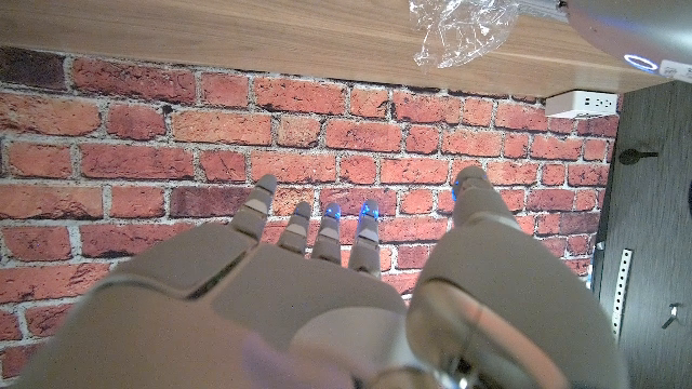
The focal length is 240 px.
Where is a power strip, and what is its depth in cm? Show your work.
Pixel: (580, 104)
Endpoints: (581, 91), (581, 118)
Span in pixels = 118 - 91 = 27 px
True span: about 6.3 cm
Distance from the camera = focal length * true span / span in pixels = 240 * 6.3 / 27 = 56.0 cm
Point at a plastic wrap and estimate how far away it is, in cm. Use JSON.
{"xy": [467, 25], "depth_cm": 31.2}
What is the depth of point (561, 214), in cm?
71.5
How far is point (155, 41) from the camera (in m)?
0.365
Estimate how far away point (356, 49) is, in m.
0.389
